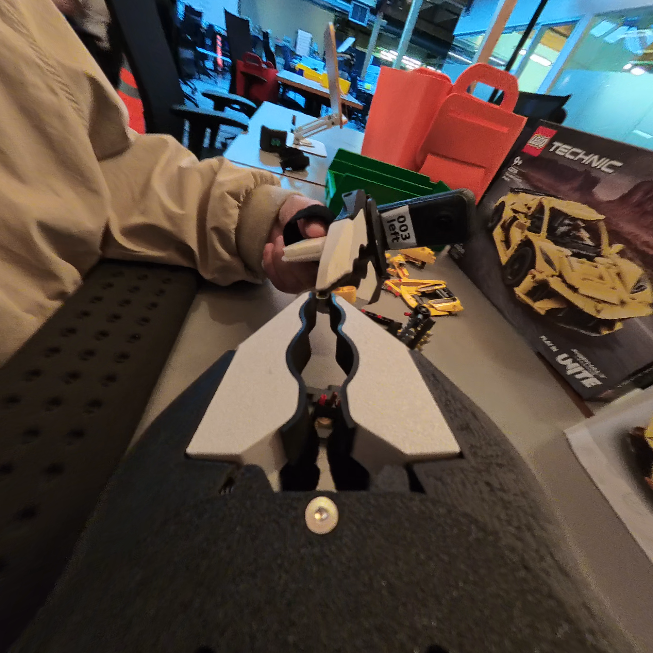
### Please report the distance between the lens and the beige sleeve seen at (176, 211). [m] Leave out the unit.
0.290

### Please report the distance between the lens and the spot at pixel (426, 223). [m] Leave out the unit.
0.252

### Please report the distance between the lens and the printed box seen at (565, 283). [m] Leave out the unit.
0.403

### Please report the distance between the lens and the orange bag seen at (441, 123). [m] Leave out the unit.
0.630

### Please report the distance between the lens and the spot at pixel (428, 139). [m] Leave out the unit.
0.652

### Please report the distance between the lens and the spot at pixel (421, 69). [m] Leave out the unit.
0.768

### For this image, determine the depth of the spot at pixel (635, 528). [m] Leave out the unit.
0.251

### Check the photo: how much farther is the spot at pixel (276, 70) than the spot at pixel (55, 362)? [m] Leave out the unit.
2.283

